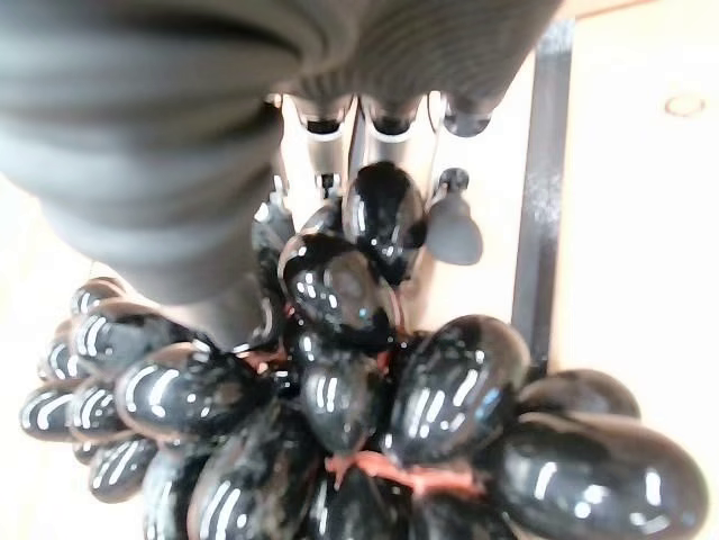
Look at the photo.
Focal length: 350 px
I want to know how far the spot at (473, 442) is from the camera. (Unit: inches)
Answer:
3.4 inches.
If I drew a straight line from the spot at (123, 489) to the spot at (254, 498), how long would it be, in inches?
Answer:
1.7 inches.
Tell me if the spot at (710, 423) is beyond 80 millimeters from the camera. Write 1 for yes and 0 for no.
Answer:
1
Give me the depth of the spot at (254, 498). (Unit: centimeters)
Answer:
8.3 centimeters.
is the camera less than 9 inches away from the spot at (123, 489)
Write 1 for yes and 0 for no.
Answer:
1
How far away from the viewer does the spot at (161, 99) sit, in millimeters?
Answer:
46 millimeters.
